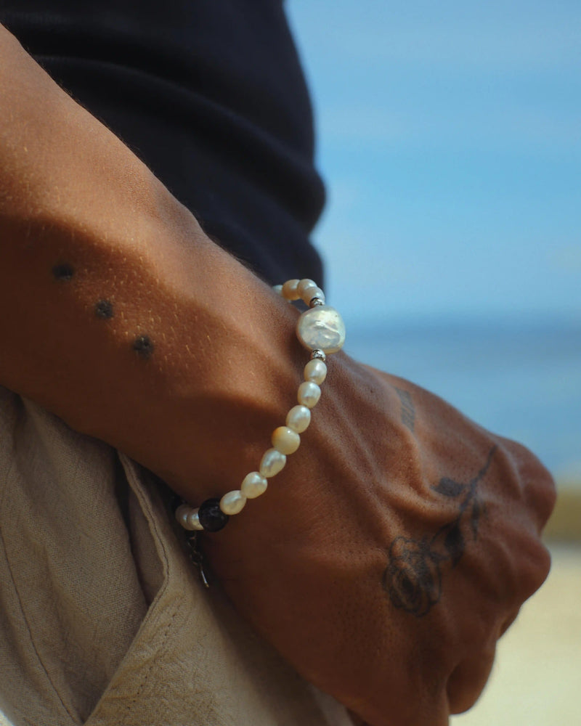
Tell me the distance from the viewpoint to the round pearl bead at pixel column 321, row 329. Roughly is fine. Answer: about 30 centimeters
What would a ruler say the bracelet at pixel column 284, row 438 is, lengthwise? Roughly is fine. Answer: about 6 centimeters
